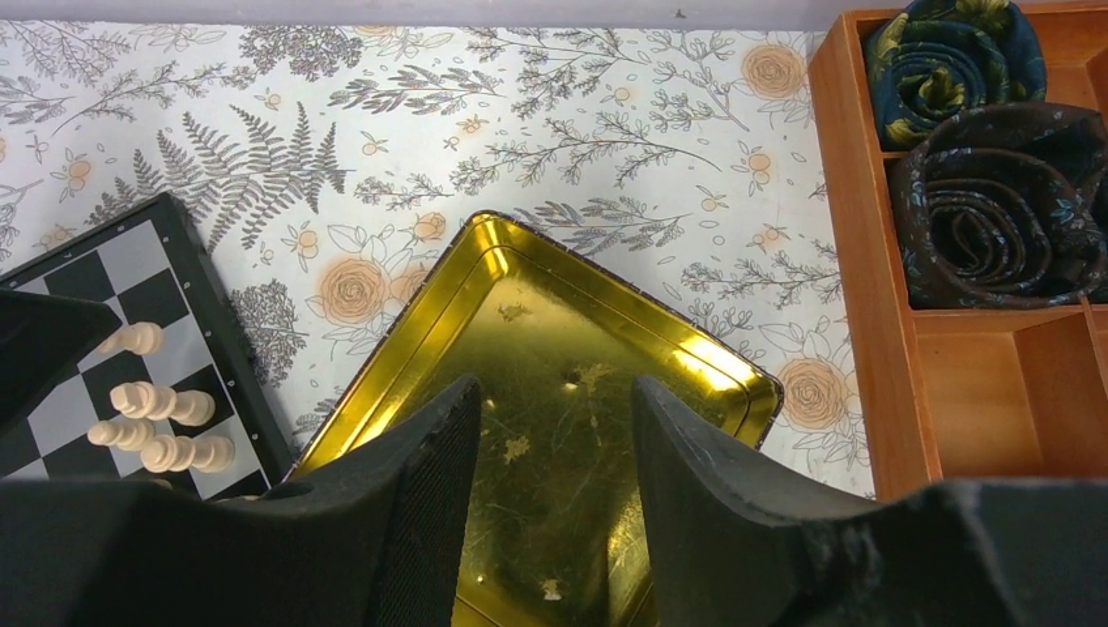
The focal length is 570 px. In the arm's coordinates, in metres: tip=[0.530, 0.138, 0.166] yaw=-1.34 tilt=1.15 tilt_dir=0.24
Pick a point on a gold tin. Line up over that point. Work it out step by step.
Gold tin: pixel (576, 327)
Spot straight below the gripper: (565, 433)
Error right in the image ≈ 0.006 m
Error up in the image ≈ 0.057 m
Image right, in the arm's axes = (cos(yaw), sin(yaw)) = (cos(-1.34), sin(-1.34)) = (0.229, -0.973)
Image up, in the arm's axes = (-sin(yaw), cos(yaw)) = (0.973, 0.229)
Move = error right × image right + error up × image up = 0.006 × (0.229, -0.973) + 0.057 × (0.973, 0.229) = (0.057, 0.007) m
New position = tip + move = (0.530, 0.138) + (0.057, 0.007) = (0.587, 0.145) m
Distance to move = √(0.057² + 0.007²) = 0.057 m
Lined up before the move (within 0.02 m)? 0.057 ≥ 0.02, so no
